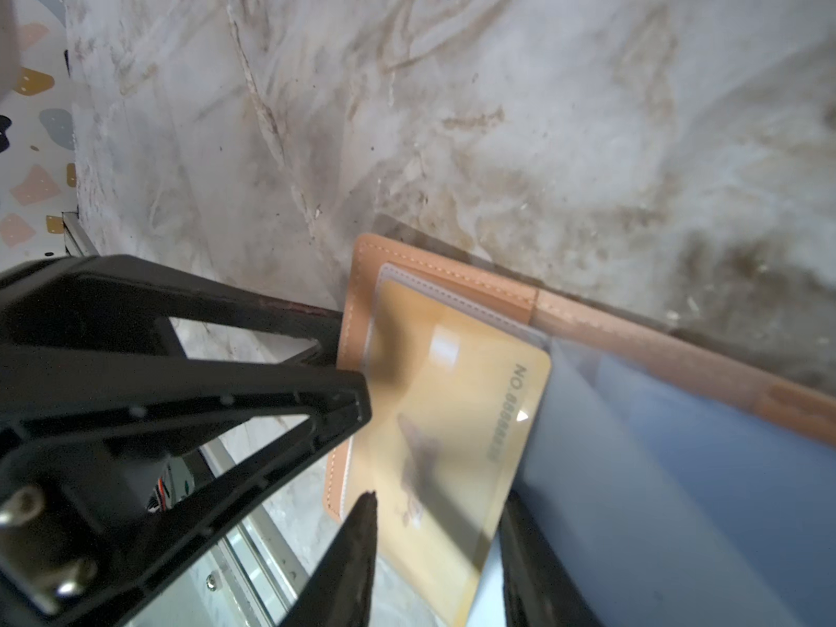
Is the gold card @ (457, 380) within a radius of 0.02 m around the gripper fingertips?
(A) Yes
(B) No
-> (B)
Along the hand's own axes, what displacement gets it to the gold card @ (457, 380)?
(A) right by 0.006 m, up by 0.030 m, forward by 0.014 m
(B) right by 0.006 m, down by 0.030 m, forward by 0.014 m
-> (A)
